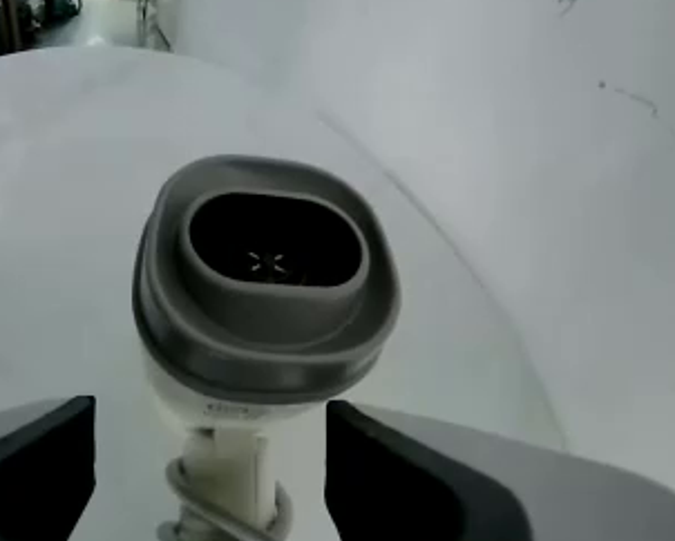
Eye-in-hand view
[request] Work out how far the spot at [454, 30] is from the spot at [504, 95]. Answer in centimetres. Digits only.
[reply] 8.5
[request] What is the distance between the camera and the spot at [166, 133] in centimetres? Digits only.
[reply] 31.3
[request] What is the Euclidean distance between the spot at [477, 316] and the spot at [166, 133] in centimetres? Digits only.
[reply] 35.9
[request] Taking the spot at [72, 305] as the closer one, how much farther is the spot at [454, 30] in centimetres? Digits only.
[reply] 12.6
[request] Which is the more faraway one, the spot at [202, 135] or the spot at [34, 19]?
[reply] spot at [34, 19]
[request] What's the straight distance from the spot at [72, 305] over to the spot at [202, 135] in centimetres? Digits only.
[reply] 23.6
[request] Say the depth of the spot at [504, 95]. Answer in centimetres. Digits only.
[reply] 28.9
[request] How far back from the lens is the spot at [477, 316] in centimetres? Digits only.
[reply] 32.3
